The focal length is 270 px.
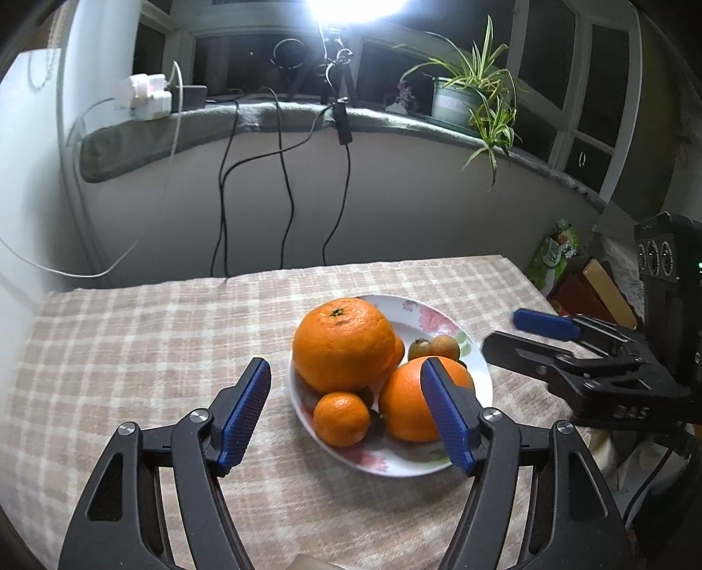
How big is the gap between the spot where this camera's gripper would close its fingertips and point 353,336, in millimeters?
41

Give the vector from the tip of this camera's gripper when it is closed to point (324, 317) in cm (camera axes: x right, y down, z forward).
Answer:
(-1.5, -1.7, 5.5)

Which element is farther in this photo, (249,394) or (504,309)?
(504,309)

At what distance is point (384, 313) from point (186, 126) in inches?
14.83

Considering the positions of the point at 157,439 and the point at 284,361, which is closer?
the point at 157,439

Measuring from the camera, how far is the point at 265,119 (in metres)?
0.32

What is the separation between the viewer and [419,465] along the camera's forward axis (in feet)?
0.51

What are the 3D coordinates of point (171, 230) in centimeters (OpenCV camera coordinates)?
(-29.8, -10.4, 38.2)

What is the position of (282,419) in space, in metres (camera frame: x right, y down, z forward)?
(-0.052, 0.105, 0.199)

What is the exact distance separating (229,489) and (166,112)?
0.45 m

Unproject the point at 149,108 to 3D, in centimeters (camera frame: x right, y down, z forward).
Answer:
(-27.7, -25.9, 23.6)

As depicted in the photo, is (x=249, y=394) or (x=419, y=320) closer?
(x=249, y=394)

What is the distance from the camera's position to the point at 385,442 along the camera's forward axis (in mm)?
180

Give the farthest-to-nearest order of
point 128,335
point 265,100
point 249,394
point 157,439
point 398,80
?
point 398,80 → point 265,100 → point 128,335 → point 249,394 → point 157,439

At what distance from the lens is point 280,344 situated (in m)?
0.26

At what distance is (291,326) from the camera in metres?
0.28

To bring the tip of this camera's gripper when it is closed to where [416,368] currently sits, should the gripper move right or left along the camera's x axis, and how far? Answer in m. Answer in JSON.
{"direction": "right", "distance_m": 0.050}

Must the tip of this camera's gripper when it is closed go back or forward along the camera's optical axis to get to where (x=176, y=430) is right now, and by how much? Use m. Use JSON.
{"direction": "back", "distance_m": 0.066}

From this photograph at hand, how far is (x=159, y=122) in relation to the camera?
0.873 ft

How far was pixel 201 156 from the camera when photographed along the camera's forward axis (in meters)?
0.33

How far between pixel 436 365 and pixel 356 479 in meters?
0.13

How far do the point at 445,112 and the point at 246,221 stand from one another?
0.46 meters

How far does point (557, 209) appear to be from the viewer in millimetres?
615

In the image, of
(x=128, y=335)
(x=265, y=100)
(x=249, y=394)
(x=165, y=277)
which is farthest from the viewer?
(x=165, y=277)

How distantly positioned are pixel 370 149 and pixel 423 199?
0.15 metres

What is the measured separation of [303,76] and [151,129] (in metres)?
0.28

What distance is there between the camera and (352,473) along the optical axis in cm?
17.1
